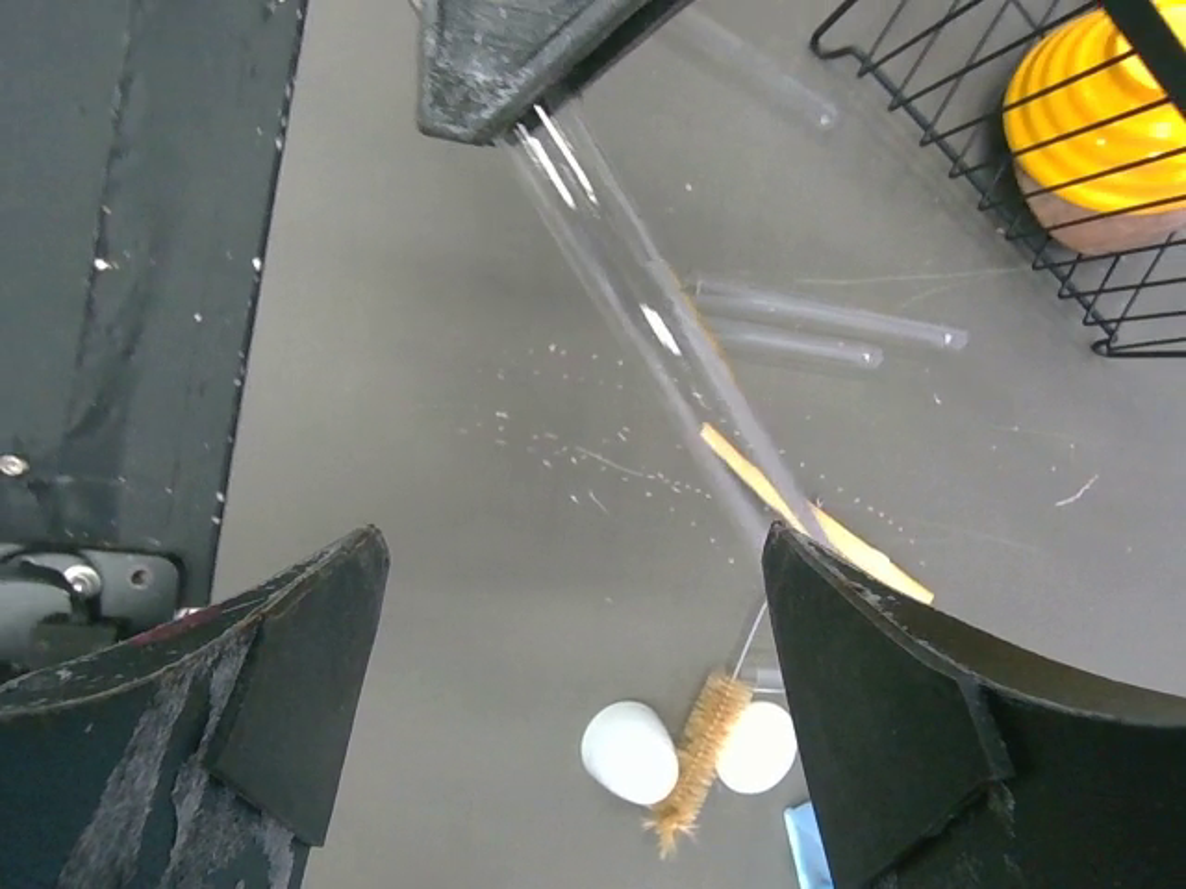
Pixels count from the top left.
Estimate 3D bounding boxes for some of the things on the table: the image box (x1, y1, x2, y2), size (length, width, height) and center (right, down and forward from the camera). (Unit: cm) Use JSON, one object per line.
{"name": "white round object", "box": [580, 702, 678, 806], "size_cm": [3.8, 3.6, 3.9], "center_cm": [1.5, 15.2, 35.8]}

